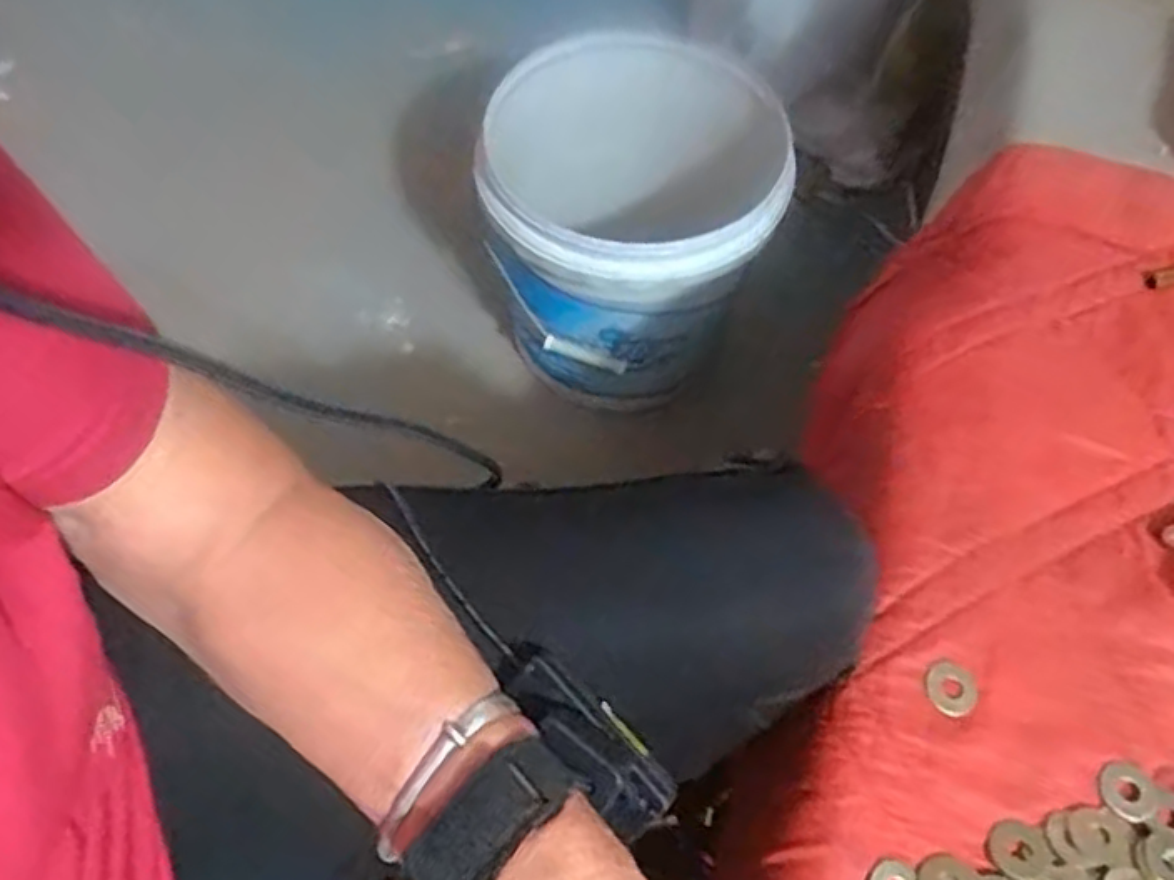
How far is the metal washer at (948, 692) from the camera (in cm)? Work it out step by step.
Edges: (951, 661), (951, 718)
True span ≈ 2.4 cm
Span in the image = 718 - 661 = 57 px
Focal length ≈ 950 px
Distance = focal length · true span / span in the image = 950 · 2.4 / 57 = 40.0 cm
